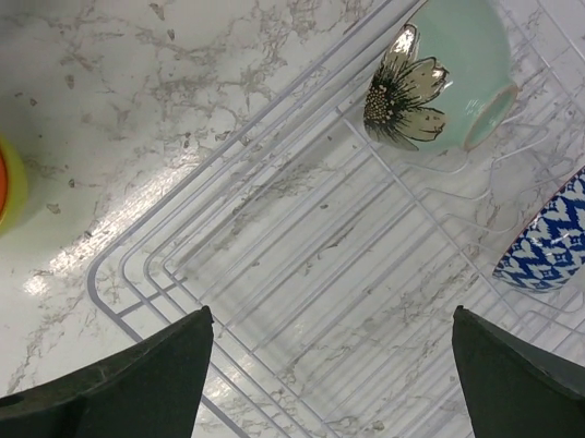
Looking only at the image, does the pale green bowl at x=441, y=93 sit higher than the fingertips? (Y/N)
Y.
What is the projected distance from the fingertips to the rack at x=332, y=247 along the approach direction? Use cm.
17.6 cm along the approach axis.
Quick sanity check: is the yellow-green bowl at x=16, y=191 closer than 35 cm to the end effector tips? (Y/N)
Y
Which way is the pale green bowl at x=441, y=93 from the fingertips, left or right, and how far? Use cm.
Maybe 6.8 cm to the right.
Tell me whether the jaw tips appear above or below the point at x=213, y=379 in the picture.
The jaw tips appear above the point at x=213, y=379 in the picture.
